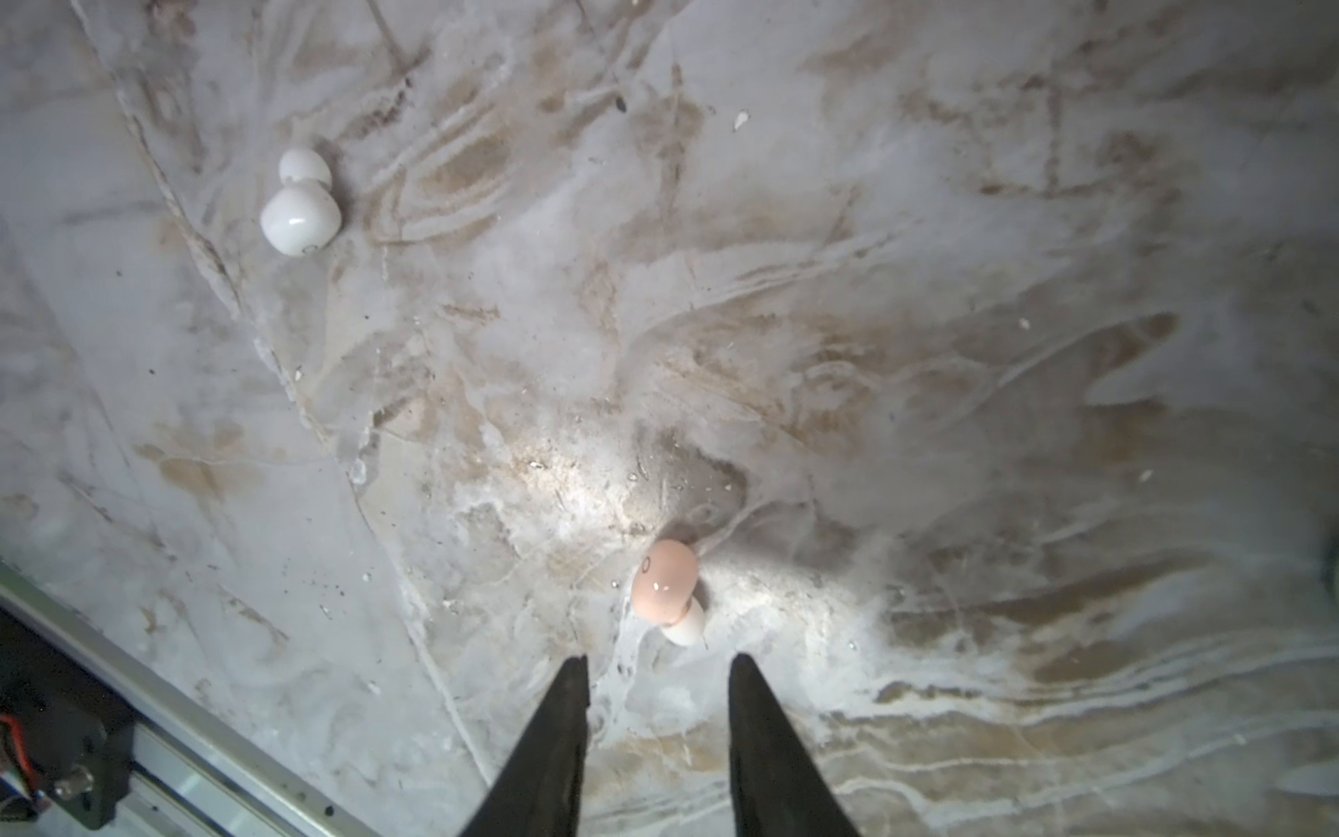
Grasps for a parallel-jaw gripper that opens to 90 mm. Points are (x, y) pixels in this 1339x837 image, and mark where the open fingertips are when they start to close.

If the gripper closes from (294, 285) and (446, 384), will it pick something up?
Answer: No

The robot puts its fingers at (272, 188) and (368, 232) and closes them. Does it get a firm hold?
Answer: Yes

